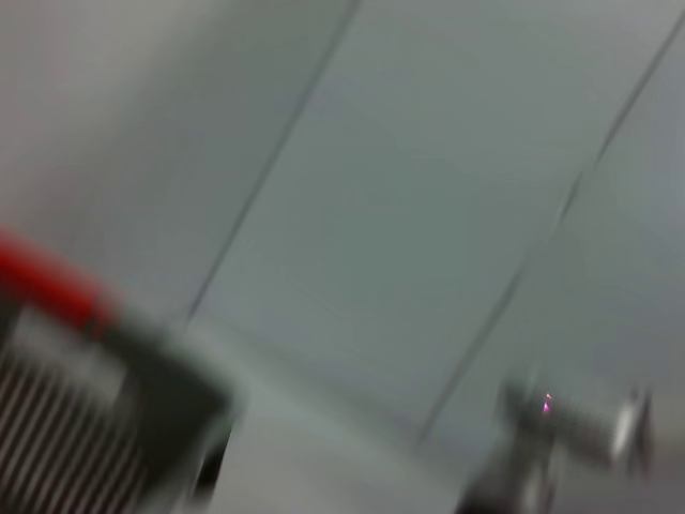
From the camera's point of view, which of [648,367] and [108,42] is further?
[648,367]

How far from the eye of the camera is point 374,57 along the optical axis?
0.896m

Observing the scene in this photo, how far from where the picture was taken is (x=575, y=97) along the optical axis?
0.861 meters

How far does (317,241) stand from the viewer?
0.937 metres

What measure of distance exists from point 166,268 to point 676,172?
658 mm

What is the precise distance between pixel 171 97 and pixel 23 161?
0.167 metres

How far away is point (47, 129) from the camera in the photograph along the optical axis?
1.619 feet

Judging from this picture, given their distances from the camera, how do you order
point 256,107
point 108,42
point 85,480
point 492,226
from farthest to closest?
point 492,226, point 256,107, point 108,42, point 85,480

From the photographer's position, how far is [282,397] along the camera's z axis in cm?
93.7

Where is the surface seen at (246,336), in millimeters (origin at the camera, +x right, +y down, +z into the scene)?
(-133, 113, 973)

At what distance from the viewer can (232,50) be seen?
2.185ft

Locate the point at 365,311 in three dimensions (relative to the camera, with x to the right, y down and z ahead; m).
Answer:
(0.043, 0.072, 0.937)

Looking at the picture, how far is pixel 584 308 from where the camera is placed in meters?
0.883

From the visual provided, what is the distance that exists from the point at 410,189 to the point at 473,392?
0.989ft

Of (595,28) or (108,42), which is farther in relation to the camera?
(595,28)

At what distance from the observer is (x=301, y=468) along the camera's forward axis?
771 mm

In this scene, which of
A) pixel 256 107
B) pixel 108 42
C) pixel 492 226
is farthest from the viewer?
pixel 492 226

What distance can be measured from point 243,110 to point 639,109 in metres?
0.506

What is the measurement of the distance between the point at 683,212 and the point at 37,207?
2.487 feet

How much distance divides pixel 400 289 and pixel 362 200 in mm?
138

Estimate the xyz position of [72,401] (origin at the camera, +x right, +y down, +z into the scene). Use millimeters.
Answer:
(-175, 93, 437)

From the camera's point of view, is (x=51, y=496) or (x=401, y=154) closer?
(x=51, y=496)

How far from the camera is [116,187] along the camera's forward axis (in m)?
0.611
